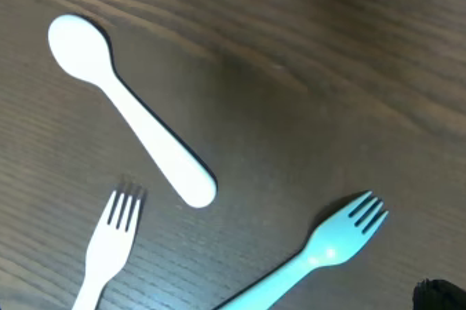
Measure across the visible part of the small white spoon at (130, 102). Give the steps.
Physical size ≈ 15.9 cm
Endpoints: (54, 19), (216, 195)
Apparent size = √((216 − 54)² + (195 − 19)²) = 239 px
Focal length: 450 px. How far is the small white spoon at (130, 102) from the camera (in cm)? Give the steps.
Distance from the camera = focal length × physical size / apparent size = 450 × 15.9 / 239 = 29.9 cm
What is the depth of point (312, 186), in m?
0.280
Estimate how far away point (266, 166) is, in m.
0.283
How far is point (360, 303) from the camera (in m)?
0.269
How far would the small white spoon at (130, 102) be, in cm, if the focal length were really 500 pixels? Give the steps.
Distance from the camera = focal length × physical size / apparent size = 500 × 15.9 / 239 = 33.3 cm
